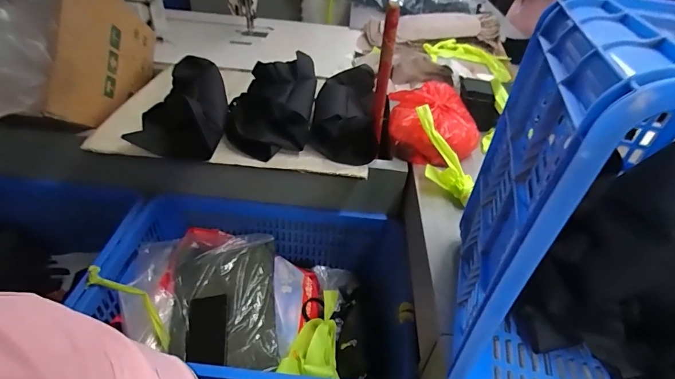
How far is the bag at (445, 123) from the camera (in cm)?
88.3
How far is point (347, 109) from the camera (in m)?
0.786
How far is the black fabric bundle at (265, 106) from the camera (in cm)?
86.1
